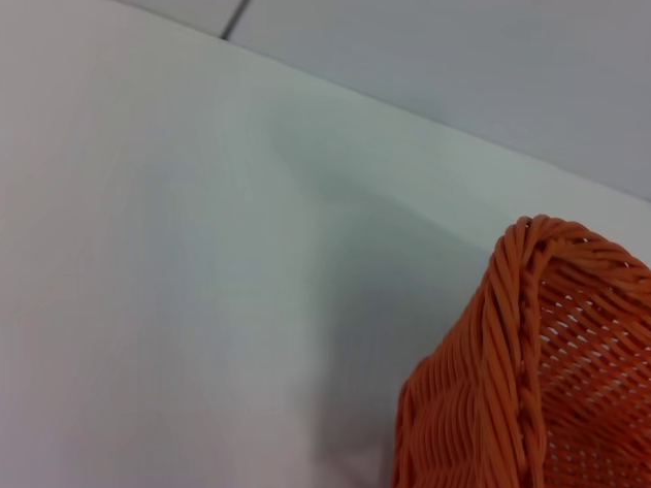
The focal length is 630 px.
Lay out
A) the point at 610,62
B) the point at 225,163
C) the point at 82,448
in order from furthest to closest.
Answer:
1. the point at 610,62
2. the point at 225,163
3. the point at 82,448

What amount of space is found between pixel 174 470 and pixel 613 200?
42.5 cm

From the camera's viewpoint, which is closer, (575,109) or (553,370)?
(553,370)

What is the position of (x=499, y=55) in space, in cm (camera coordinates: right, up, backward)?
(10.0, 10.8, -36.5)

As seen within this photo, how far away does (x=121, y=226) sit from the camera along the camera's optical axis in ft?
0.815

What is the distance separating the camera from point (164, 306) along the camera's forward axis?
0.243 metres

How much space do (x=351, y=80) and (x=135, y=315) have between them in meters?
0.204

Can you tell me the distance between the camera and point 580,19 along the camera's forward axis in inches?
13.57

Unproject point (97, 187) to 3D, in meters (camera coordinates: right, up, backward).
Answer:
(-0.091, 0.023, -0.251)

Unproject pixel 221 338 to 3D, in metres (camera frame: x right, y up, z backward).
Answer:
(-0.041, -0.038, -0.250)

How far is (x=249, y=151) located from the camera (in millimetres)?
308

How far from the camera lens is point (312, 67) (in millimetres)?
359

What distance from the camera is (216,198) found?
282 mm

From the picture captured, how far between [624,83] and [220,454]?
0.333 meters

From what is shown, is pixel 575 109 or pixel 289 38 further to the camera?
pixel 575 109

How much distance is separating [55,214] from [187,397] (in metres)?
0.084

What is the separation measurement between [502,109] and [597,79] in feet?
0.189

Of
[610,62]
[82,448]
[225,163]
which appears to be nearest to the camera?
[82,448]

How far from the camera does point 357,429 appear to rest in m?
0.267

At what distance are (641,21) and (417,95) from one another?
127mm

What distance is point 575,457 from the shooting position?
30.1cm

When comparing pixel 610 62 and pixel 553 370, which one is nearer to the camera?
pixel 553 370

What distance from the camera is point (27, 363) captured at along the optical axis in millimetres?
205
